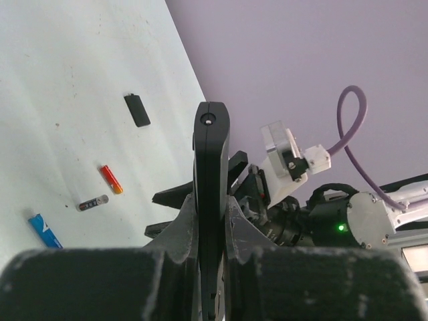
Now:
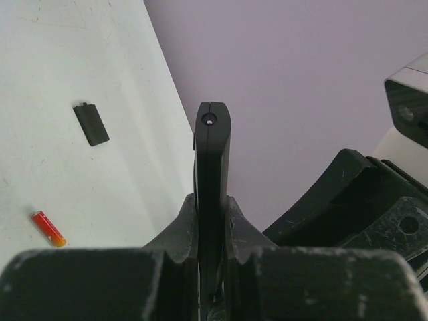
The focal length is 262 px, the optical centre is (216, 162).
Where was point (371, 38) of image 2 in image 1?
[378, 31]
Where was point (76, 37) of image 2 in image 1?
[124, 46]
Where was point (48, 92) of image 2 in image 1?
[107, 84]
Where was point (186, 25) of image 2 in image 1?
[209, 37]
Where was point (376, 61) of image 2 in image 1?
[384, 52]
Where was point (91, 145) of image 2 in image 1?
[137, 126]
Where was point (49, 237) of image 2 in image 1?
[111, 185]
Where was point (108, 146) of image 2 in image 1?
[150, 128]
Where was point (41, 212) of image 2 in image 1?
[106, 165]
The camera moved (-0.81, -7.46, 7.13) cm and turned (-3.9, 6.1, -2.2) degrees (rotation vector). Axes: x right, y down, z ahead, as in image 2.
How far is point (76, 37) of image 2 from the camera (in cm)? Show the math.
In image 1: (124, 46)
Lens distortion: small
With the camera's turn undone = (124, 46) rotated by (3.9, -6.1, 2.2) degrees = (93, 14)
Parallax in y = 14 - 37 = -23 px
Pixels from centre = 14 - 162 = -148 px
Depth = (focal length · move down - pixels from centre · move ahead) / parallax = (262 · (-7.46) - (-148) · 7.13) / (-23) = (-1954.52 - (-1055.24)) / (-23) = -899.28 / (-23) = 39.1 cm
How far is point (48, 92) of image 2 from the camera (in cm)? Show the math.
In image 1: (107, 84)
Lens distortion: small
With the camera's turn undone = (107, 84) rotated by (3.9, -6.1, 2.2) degrees = (73, 54)
Parallax in y = 54 - 92 = -38 px
Pixels from centre = 54 - 162 = -108 px
Depth = (focal length · move down - pixels from centre · move ahead) / parallax = (262 · (-7.46) - (-108) · 7.13) / (-38) = (-1954.52 - (-770.04)) / (-38) = -1184.48 / (-38) = 31.2 cm
